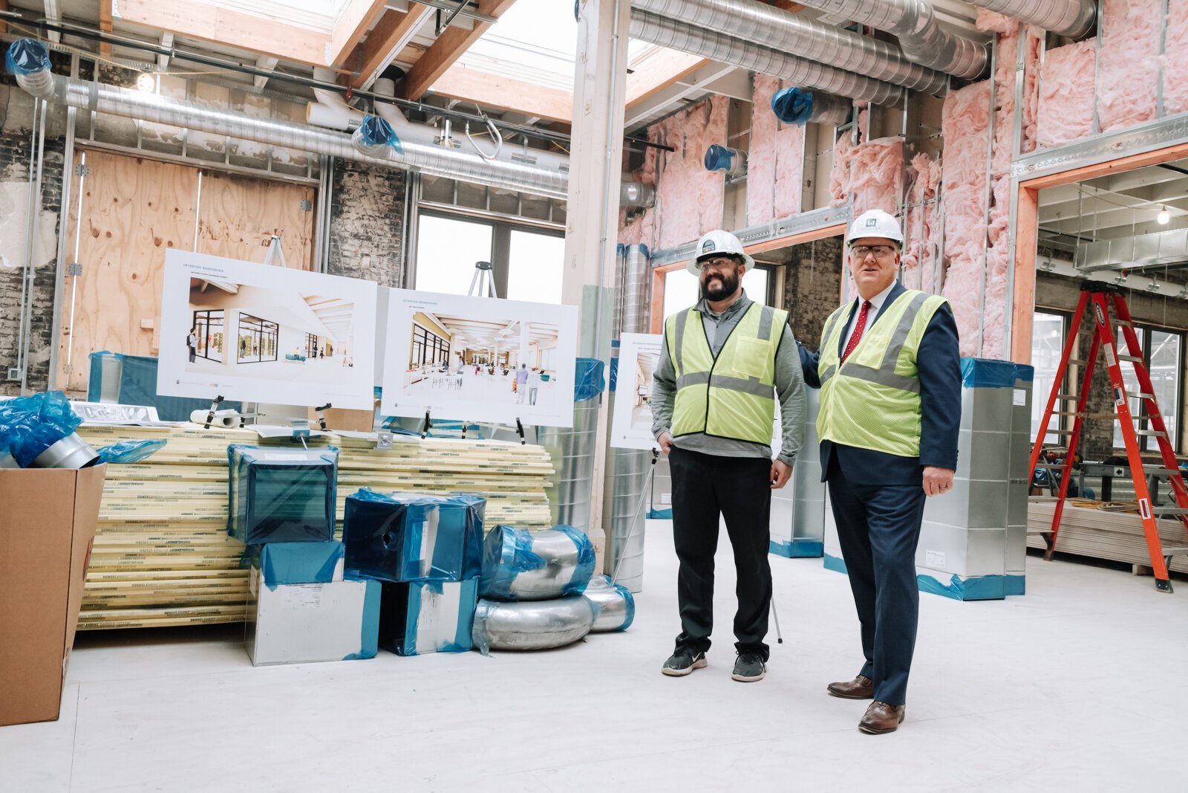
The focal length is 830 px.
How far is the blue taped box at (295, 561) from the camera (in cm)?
301.8
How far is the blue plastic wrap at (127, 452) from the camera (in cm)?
293.4
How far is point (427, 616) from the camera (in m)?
3.242
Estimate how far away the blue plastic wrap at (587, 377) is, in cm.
428.1
